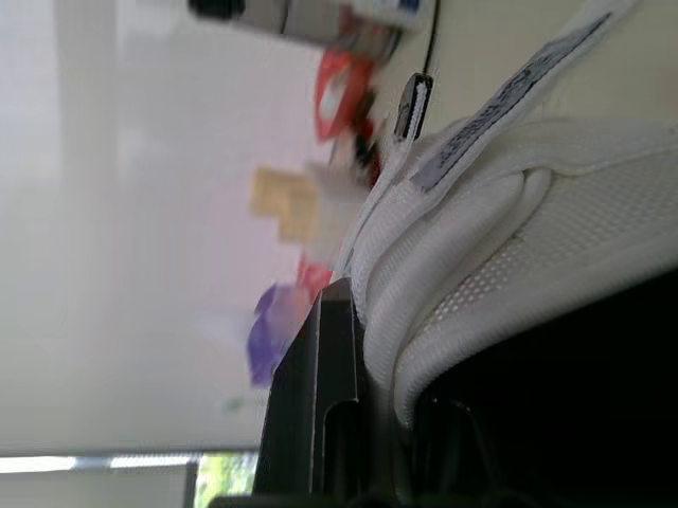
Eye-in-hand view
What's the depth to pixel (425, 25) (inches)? 14
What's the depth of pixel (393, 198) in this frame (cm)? 7
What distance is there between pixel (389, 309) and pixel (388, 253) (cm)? 1
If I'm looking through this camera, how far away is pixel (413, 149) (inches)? 3
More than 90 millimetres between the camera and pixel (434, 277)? No
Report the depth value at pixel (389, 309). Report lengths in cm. 6
